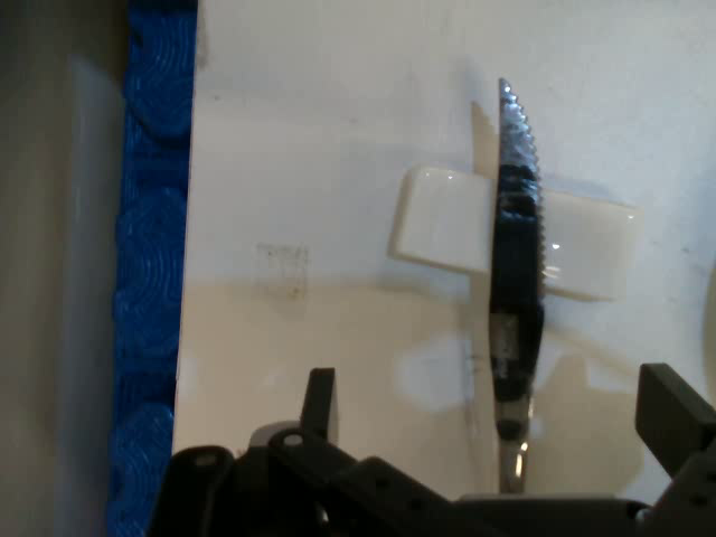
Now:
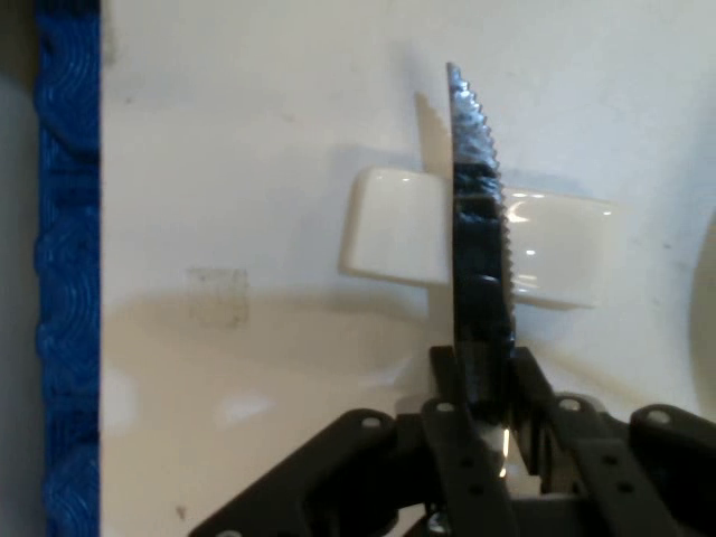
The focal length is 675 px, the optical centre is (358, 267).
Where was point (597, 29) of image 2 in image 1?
[635, 52]
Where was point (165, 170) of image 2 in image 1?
[244, 160]
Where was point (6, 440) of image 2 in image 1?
[78, 395]
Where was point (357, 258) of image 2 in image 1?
[404, 245]
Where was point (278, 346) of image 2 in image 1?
[331, 317]
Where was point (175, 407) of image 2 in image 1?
[241, 364]
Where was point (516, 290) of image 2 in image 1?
[547, 281]
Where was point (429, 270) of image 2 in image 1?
[470, 259]
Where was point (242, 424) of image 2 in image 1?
[297, 383]
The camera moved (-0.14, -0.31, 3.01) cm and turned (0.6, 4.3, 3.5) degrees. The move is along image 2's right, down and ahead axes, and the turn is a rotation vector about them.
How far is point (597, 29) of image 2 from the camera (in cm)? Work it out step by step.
Match in image 1: (635, 52)
Lens distortion: small
Corrected for the turn = (635, 52) rotated by (-0.6, -4.3, -3.5) degrees = (564, 51)
Shift in x = 564 - 597 = -33 px
Pixels from centre = 564 - 358 = 206 px
Depth = (focal length * move right - pixels from centre * move ahead) / shift = (675 * (-0.14) - 206 * 3.01) / (-33) = (-94.5 - 620.06) / (-33) = -714.56 / (-33) = 21.7 cm
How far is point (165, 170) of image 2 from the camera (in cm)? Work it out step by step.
Match in image 1: (244, 160)
Lens distortion: small
Corrected for the turn = (244, 160) rotated by (-0.6, -4.3, -3.5) degrees = (185, 174)
Shift in x = 185 - 165 = 20 px
Pixels from centre = 185 - 358 = -173 px
Depth = (focal length * move right - pixels from centre * move ahead) / shift = (675 * (-0.14) - (-173) * 3.01) / 20 = (-94.5 - (-520.73)) / 20 = 426.23 / 20 = 21.3 cm
